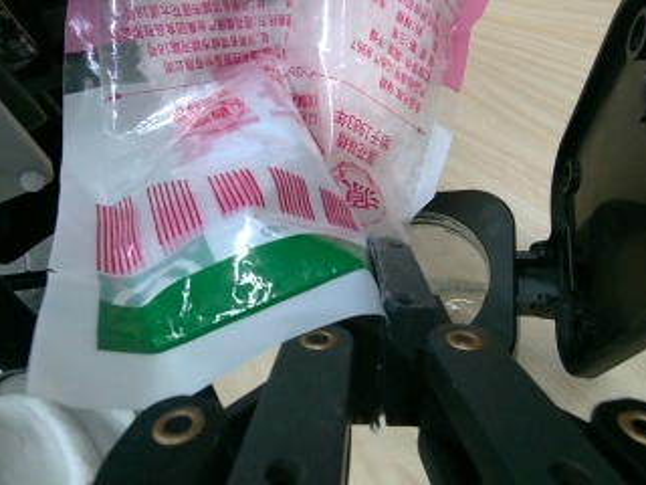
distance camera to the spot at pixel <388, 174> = 148 millimeters
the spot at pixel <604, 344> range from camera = 92 millimeters
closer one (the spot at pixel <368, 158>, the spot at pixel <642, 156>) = the spot at pixel <642, 156>
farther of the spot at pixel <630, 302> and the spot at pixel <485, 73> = the spot at pixel <485, 73>
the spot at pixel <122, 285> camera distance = 89 millimeters
